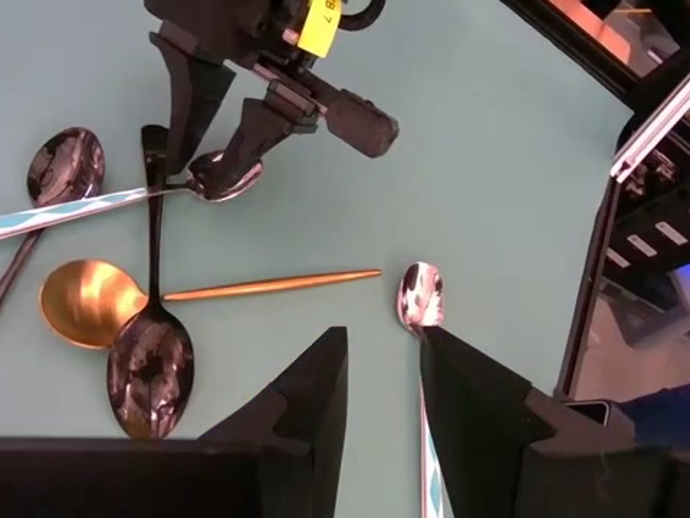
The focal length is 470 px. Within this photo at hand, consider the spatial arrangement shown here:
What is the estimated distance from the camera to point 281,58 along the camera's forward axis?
237 millimetres

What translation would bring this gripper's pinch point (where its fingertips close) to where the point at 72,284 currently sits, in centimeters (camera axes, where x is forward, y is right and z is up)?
(12.5, -14.8, 0.7)

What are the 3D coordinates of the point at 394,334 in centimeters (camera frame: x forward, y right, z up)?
(32.5, 3.4, -5.3)

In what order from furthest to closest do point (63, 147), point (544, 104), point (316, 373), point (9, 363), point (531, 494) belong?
point (544, 104) → point (63, 147) → point (9, 363) → point (316, 373) → point (531, 494)

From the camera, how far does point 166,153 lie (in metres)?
0.282

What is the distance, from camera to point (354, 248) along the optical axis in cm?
34.1

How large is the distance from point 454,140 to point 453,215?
3.23 inches

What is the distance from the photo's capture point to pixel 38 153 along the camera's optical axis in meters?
0.264

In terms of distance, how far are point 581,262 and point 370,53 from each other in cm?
27.6

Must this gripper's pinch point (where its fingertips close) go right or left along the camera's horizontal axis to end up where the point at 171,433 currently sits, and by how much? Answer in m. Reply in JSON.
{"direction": "left", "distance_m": 0.102}

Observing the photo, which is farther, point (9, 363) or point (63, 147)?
point (63, 147)

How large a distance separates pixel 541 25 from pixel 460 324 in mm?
421

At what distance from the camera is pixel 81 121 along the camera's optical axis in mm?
295

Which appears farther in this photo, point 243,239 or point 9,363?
point 243,239

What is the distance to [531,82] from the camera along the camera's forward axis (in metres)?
0.516

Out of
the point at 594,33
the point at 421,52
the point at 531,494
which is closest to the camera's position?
the point at 531,494

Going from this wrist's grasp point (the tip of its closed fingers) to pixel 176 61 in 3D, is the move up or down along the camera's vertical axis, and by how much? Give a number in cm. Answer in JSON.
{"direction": "up", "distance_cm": 12.7}

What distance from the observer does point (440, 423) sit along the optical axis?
0.294 feet

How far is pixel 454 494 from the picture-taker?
8.3 cm

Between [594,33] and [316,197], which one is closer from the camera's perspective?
[316,197]

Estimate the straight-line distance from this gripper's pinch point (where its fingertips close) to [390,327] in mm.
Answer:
219

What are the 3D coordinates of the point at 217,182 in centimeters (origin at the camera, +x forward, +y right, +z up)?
(29.5, -8.1, 4.9)

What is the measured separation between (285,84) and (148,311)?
0.474ft

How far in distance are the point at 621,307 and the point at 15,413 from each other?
1037mm

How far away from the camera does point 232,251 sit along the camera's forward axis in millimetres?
302

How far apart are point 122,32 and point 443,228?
28.3 cm

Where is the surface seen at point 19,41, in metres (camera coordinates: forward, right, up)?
(0.300, -0.213, 0.143)
